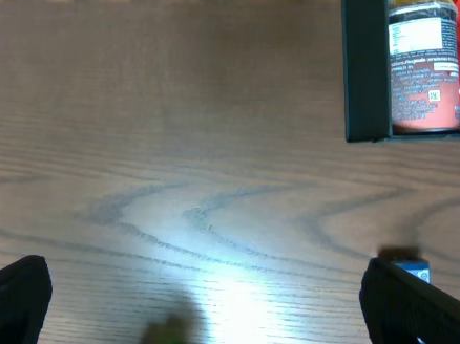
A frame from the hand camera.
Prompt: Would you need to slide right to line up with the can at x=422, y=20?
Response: yes

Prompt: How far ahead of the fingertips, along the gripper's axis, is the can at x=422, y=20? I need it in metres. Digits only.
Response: 0.215

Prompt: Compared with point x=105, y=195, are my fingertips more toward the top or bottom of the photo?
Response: bottom

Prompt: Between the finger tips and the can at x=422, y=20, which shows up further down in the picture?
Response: the finger tips

